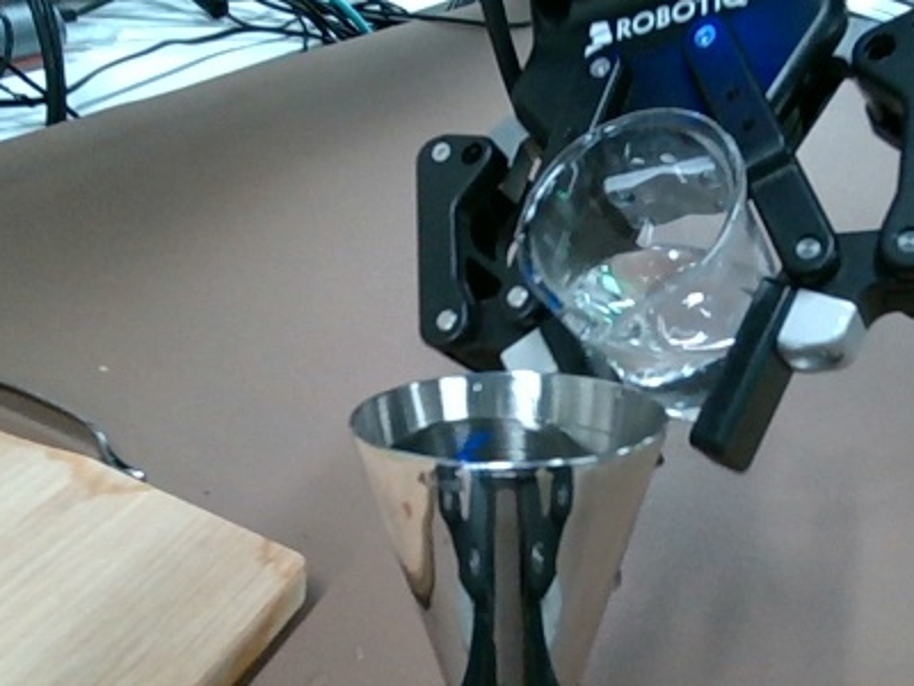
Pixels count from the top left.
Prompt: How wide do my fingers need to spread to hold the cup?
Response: ~0.06 m

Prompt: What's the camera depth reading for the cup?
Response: ~0.20 m

